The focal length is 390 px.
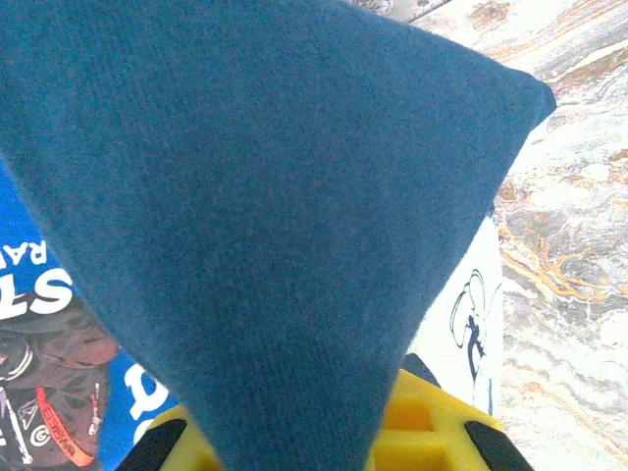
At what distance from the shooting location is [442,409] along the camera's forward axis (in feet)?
0.216

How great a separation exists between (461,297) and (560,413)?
0.621 feet

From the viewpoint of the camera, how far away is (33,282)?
237 millimetres

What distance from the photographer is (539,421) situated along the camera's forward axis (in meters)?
0.270

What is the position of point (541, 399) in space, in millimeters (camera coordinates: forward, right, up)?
(272, 159, -117)

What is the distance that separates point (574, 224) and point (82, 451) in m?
0.349

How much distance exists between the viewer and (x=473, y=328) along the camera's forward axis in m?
0.157

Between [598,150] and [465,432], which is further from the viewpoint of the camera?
[598,150]

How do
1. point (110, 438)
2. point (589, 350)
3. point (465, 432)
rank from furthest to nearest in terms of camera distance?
point (589, 350)
point (110, 438)
point (465, 432)

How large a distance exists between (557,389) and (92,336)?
12.15 inches

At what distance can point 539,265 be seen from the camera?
0.285 m

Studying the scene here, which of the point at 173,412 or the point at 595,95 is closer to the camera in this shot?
the point at 173,412

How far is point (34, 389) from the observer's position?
216mm

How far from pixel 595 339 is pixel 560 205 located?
98 millimetres

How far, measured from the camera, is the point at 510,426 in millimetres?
275

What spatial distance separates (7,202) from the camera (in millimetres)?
243

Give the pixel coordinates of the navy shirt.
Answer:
(255, 196)

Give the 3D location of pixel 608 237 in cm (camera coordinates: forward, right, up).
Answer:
(27.4, 20.8, -0.1)
